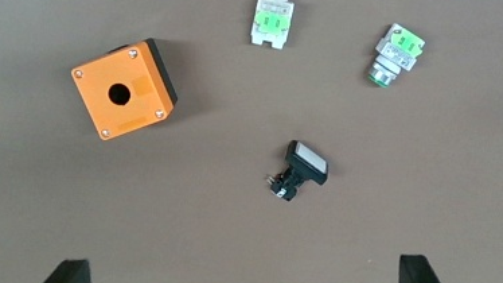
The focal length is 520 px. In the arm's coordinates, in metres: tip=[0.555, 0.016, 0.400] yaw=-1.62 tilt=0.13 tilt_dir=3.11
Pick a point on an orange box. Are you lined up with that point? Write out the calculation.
Orange box: pixel (125, 89)
Where the gripper would land: (270, 47)
Gap right in the image ≈ -0.145 m
Gap up in the image ≈ -0.030 m
Image right, in the arm's axes = (cos(yaw), sin(yaw)) = (cos(-1.62), sin(-1.62)) = (-0.049, -0.999)
Image up, in the arm's axes = (-sin(yaw), cos(yaw)) = (0.999, -0.049)
Move = gap right · image right + gap up · image up = -0.145 · (-0.049, -0.999) + (-0.030) · (0.999, -0.049) = (-0.023, 0.146) m
New position = tip + move = (0.555, 0.016) + (-0.023, 0.146) = (0.532, 0.162) m
Length of the move = √((-0.023)² + 0.146²) = 0.148 m
Lined up (within 0.02 m)? 0.148 ≥ 0.02, so no
